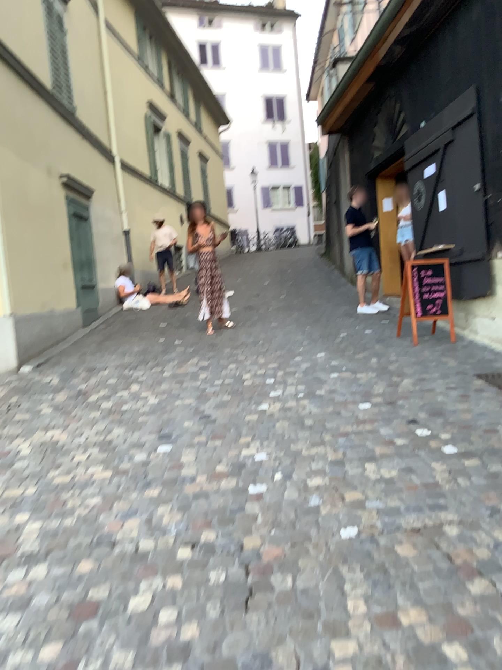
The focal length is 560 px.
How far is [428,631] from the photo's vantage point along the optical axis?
6.27 feet

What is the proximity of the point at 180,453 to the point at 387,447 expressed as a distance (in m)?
1.33

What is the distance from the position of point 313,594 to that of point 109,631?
0.77m

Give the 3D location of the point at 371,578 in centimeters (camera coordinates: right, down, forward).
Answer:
(49, 100, 222)

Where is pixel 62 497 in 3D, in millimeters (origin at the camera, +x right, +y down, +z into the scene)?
(-1050, 951, 3117)

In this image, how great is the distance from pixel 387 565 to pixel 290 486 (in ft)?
2.78

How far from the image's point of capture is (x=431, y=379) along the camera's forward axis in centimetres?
484

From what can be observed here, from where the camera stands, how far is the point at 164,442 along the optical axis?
12.5ft

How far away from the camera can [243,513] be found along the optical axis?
2811 mm

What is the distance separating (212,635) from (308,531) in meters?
0.78

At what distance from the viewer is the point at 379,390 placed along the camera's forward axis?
4.67 metres

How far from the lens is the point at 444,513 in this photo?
2668 millimetres

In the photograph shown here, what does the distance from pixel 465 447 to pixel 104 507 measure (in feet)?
7.08

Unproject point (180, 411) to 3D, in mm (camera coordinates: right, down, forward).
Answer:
(-559, 670, 4473)

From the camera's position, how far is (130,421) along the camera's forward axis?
429 cm

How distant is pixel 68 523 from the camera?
2.82m

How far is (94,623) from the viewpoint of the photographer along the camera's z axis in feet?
6.80
